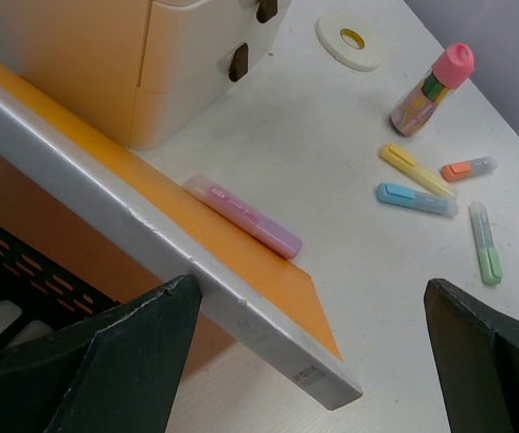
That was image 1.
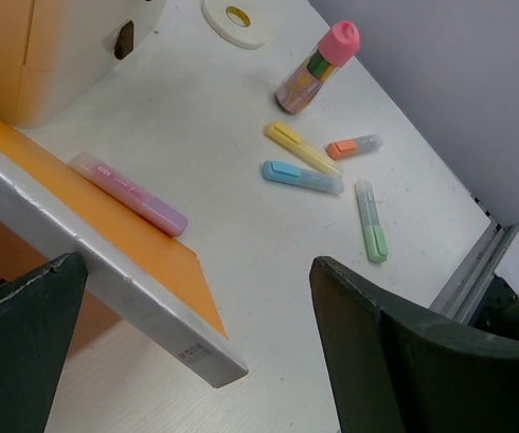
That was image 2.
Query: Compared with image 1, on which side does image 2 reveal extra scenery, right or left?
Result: right
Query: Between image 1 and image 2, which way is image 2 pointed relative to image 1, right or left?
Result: right
